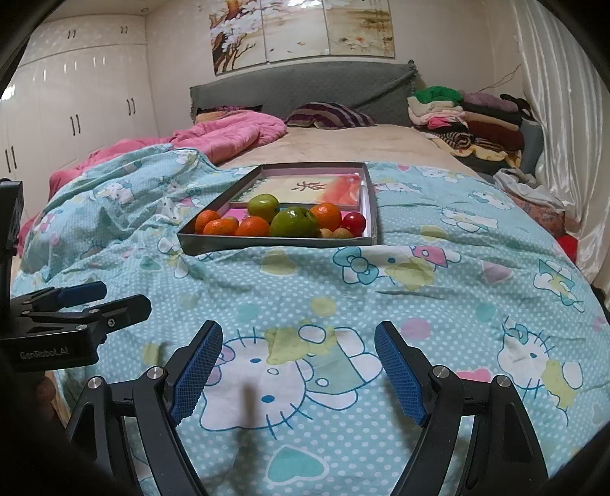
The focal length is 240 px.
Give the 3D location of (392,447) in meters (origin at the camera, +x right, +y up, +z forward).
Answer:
(0.049, -0.100, 0.090)

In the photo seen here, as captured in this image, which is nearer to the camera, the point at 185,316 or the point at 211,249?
the point at 185,316

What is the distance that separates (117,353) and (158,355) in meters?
0.048

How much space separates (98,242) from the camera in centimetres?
31.5

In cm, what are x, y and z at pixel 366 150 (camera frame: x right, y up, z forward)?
(21.7, 36.6, 69.3)

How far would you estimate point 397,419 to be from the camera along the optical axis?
0.105m

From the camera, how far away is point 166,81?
5.984ft

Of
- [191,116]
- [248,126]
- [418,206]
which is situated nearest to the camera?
[418,206]

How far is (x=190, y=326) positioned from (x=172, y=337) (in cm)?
1.9

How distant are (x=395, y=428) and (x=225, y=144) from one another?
2.813ft

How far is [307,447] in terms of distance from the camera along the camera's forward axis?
100mm

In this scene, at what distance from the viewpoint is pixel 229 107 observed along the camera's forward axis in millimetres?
1813

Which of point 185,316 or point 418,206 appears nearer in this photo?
point 185,316

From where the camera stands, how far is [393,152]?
26.14 inches

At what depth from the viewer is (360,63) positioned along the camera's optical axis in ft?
4.762

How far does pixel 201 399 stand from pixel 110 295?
0.570ft

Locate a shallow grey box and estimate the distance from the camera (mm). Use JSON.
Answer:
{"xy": [275, 244], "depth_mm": 223}

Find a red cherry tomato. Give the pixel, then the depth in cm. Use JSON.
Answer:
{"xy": [353, 222], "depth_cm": 25.0}

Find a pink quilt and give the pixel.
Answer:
[229, 134]

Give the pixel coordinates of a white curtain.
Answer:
(564, 115)

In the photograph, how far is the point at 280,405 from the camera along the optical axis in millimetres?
124
